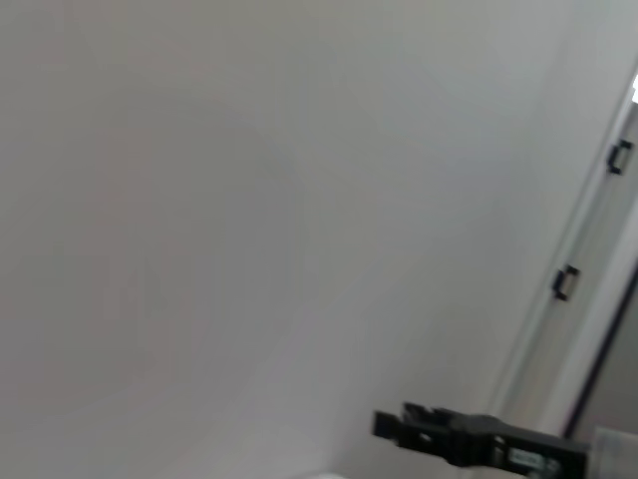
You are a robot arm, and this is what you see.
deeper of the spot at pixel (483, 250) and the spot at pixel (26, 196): the spot at pixel (483, 250)
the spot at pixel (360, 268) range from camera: 61.6 centimetres
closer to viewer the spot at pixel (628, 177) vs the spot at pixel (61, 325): the spot at pixel (61, 325)
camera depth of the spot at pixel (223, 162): 43.5 centimetres
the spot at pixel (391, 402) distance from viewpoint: 75.7 centimetres
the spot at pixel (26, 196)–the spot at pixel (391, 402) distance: 54.5 centimetres
